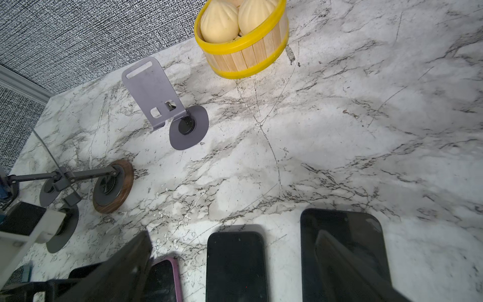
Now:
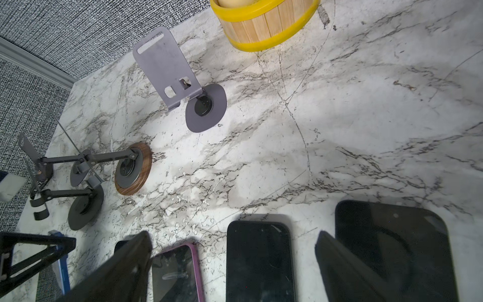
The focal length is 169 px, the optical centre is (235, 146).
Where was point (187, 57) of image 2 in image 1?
[171, 80]
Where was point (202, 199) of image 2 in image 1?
[184, 214]
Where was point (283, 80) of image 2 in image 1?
[258, 105]
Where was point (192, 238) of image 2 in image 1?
[173, 253]
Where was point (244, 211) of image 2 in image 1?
[223, 223]
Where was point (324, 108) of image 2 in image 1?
[291, 130]
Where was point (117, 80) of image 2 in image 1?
[99, 97]
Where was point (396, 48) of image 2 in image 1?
[344, 84]
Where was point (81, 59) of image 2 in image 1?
[61, 74]
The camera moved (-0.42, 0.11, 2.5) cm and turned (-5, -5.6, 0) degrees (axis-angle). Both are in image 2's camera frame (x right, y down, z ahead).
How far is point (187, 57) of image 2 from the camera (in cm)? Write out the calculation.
In image 1: (171, 80)
Lens distortion: small, but non-square pixels can throw off triangulation
Estimated depth ≈ 36.4 cm
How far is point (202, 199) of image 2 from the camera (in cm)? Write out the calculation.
In image 1: (184, 214)
Lens distortion: small
With the camera's turn undone = (184, 214) rotated by (5, 5.6, 0) degrees = (203, 196)
Parallax in y = 196 - 199 = -3 px, too small to triangulate
Estimated depth ≈ 23.8 cm
